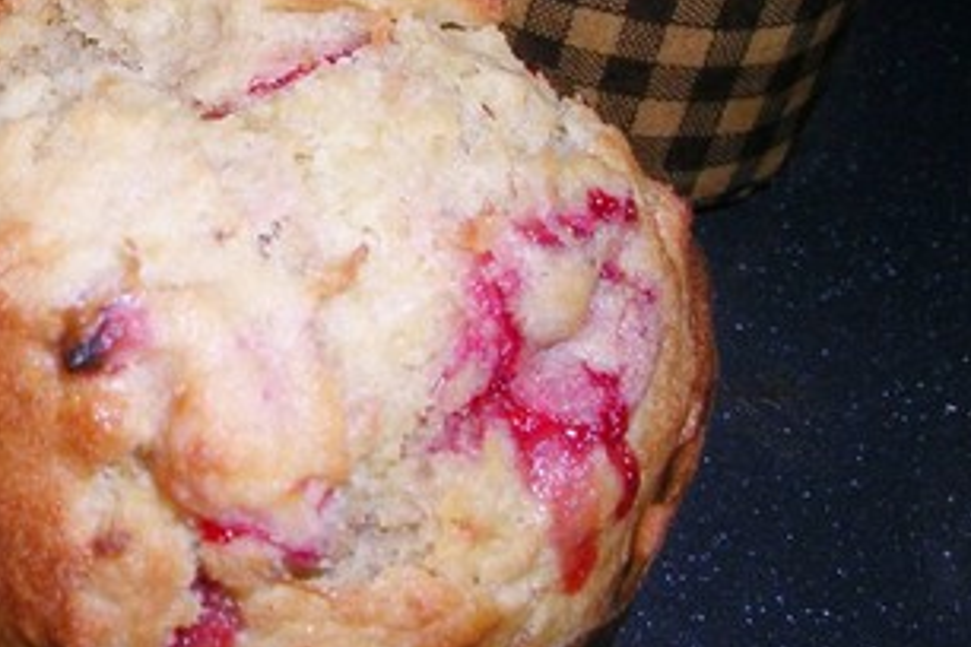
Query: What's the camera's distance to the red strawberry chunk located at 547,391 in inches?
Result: 11.1 inches.
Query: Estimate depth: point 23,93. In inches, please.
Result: 11.6 inches.
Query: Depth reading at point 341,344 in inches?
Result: 10.9 inches.
